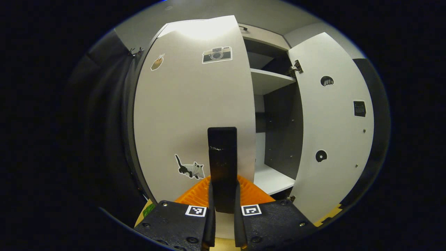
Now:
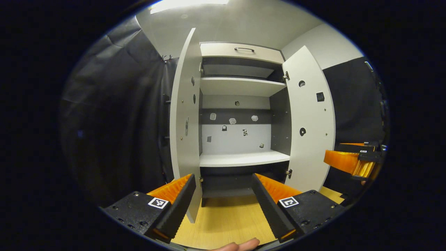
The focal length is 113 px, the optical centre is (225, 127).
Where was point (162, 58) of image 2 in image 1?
[129, 51]
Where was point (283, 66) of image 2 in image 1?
[290, 54]
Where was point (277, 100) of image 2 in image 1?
[276, 100]
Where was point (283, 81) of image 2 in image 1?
[291, 73]
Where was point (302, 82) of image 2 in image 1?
[328, 79]
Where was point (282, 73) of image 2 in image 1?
[289, 62]
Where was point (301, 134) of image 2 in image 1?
[319, 160]
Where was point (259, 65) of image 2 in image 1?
[252, 49]
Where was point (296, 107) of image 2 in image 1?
[313, 116]
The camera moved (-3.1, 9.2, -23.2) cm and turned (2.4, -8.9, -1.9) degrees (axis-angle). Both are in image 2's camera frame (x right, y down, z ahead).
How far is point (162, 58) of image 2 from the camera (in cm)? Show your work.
In image 1: (129, 51)
Lens distortion: too large to triangulate
Depth ≈ 73.4 cm
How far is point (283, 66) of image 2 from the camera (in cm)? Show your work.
In image 1: (290, 54)
Lens distortion: too large to triangulate
Depth ≈ 47.9 cm
